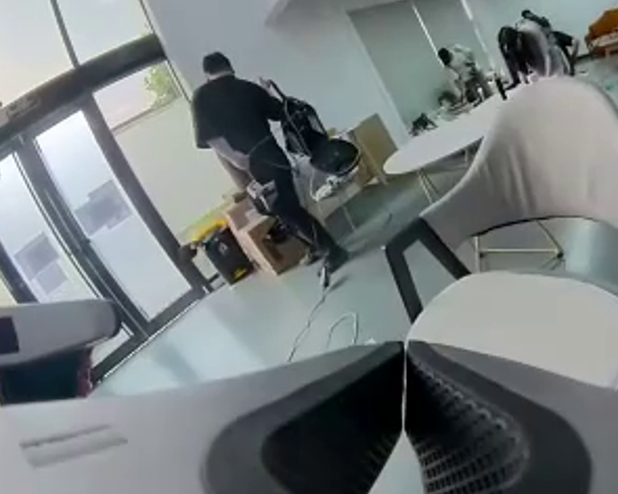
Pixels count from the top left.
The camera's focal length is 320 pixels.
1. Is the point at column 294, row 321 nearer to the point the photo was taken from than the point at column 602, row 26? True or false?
True
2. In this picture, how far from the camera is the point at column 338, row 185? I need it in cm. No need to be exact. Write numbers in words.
Two hundred twenty-nine centimetres
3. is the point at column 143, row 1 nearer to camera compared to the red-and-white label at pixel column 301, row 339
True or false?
Can't see any red-and-white label
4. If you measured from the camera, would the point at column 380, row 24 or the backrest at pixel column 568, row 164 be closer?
The backrest at pixel column 568, row 164
